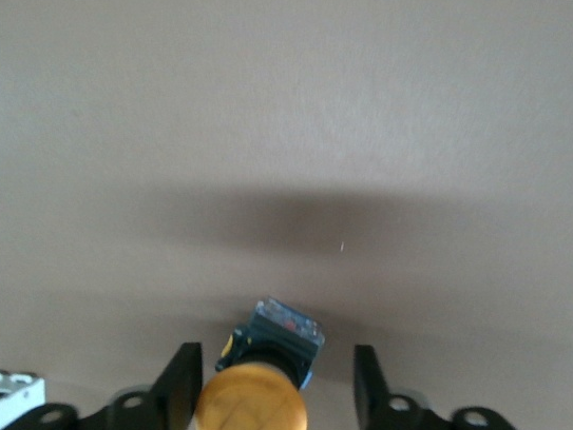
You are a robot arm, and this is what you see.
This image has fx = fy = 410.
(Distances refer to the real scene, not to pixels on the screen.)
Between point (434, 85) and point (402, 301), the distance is 0.106 m.
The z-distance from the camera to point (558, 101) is 0.183 m.
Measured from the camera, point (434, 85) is 0.190 m away.
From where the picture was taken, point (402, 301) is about 0.202 m away.
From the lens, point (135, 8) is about 0.204 m away.
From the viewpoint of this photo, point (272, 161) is 0.203 m away.
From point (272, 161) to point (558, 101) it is 0.138 m.
